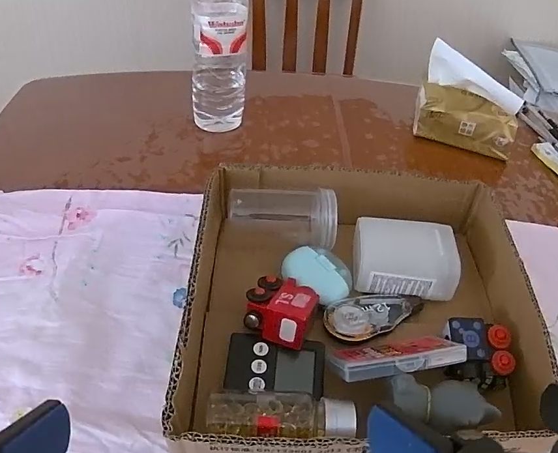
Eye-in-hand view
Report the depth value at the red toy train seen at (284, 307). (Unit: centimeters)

33.2 cm

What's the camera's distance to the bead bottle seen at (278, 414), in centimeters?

27.0 cm

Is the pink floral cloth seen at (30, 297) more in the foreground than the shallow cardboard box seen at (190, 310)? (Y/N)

N

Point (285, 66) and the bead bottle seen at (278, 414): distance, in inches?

46.4 in

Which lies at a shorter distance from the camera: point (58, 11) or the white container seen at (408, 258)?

The white container seen at (408, 258)

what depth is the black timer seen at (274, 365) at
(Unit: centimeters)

32.8 cm

